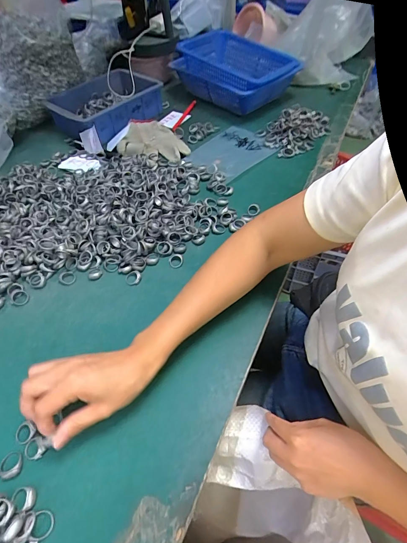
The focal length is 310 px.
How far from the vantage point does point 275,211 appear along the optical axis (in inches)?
14.67

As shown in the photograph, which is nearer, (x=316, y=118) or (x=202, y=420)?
(x=202, y=420)

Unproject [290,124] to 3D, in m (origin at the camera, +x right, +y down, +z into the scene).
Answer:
(0.192, -0.325, 0.677)

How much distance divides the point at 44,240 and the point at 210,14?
0.907 m

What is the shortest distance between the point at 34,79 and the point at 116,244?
1.989 feet

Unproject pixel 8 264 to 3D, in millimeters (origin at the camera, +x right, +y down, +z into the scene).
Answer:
(-300, -10, 475)

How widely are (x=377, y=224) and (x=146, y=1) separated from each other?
978 mm

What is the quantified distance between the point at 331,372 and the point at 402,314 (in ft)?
0.580

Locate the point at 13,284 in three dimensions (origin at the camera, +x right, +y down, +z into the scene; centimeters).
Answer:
(-28.5, 2.0, 46.4)

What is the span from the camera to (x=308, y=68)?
33.10 inches

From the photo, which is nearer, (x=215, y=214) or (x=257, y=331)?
(x=257, y=331)

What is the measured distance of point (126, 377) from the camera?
12.42 inches

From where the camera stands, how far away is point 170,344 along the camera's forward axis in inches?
13.42

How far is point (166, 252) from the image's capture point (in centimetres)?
48.6

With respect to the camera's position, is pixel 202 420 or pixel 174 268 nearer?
pixel 202 420

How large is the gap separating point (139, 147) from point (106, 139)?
97 mm

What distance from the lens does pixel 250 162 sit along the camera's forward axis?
2.083ft

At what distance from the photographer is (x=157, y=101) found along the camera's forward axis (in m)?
0.801

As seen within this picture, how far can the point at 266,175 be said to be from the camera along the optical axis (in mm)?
620

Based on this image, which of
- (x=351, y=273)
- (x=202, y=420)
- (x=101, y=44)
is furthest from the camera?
(x=101, y=44)

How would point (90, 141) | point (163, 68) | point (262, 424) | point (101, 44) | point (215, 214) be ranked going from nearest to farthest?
point (262, 424), point (215, 214), point (90, 141), point (163, 68), point (101, 44)

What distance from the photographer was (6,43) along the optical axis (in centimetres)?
75.1

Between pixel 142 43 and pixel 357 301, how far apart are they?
36.45 inches
